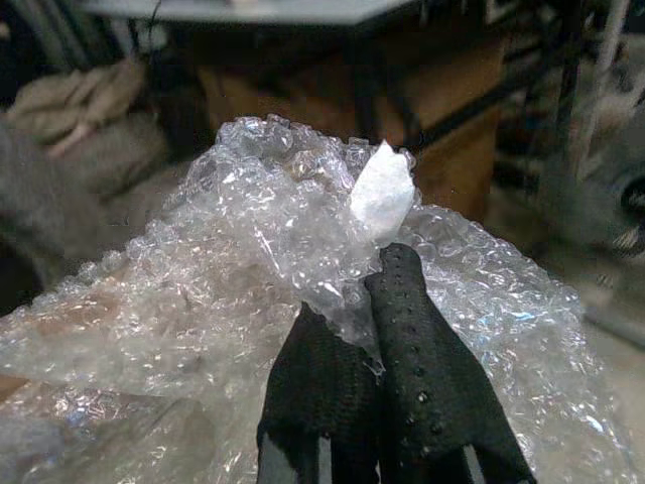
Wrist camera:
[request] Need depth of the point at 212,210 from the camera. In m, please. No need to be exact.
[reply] 0.10 m.
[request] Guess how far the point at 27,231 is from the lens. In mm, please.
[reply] 524 mm.
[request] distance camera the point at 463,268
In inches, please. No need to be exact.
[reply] 4 in.
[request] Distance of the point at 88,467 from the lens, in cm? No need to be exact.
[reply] 11 cm.
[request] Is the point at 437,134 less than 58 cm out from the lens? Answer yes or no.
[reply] No.
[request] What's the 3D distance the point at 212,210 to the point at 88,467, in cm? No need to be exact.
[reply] 8 cm.
